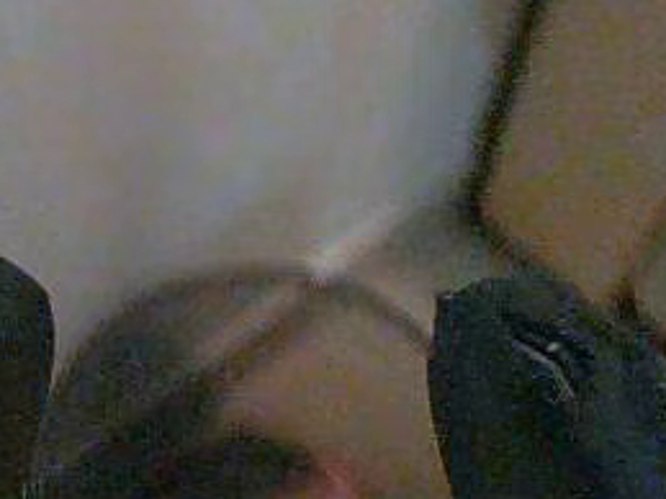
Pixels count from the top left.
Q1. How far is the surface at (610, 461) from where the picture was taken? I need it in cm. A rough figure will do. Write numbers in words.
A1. Seven centimetres

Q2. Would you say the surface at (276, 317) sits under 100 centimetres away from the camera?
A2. Yep

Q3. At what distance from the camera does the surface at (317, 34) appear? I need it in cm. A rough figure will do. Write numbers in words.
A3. Fifty-two centimetres

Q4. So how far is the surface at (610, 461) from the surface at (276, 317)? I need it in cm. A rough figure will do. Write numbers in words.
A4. Sixty-seven centimetres

